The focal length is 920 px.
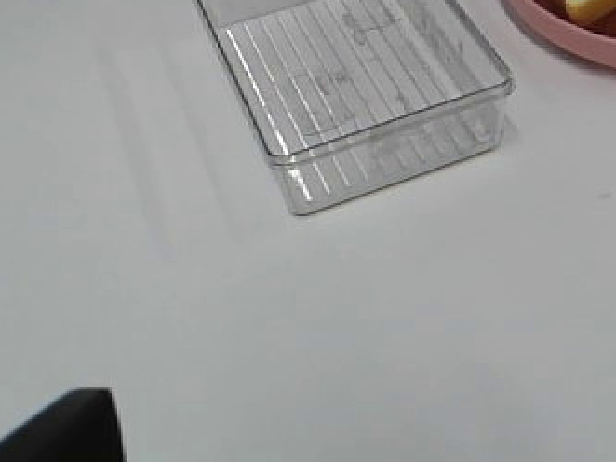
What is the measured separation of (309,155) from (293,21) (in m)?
0.170

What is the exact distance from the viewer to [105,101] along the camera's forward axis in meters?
0.558

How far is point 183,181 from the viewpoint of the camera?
0.507 meters

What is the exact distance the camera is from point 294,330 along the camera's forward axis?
43.4cm

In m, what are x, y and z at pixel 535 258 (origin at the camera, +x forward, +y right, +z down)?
(0.442, 0.111, 0.013)

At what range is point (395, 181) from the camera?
484 mm

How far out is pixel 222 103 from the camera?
1.787ft

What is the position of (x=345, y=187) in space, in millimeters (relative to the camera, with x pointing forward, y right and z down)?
(476, 19, -23)

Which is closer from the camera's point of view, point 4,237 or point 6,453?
point 6,453

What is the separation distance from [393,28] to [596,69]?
12.9 cm

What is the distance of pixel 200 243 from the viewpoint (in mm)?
477

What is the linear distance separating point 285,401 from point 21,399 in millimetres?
119

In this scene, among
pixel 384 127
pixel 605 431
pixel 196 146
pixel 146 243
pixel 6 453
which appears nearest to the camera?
pixel 6 453

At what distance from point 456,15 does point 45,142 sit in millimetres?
242

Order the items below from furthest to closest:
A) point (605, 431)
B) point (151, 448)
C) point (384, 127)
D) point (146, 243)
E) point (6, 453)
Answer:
point (146, 243) → point (384, 127) → point (151, 448) → point (605, 431) → point (6, 453)

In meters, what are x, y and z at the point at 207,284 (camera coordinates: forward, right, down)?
(0.459, -0.049, 0.026)

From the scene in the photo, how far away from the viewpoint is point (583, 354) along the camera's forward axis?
40.3cm

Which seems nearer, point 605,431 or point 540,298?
point 605,431

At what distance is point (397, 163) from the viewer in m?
0.476

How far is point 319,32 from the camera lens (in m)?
0.576

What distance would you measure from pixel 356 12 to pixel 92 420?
503 millimetres

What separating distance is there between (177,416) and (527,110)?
0.827 ft

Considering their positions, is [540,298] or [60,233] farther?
[60,233]
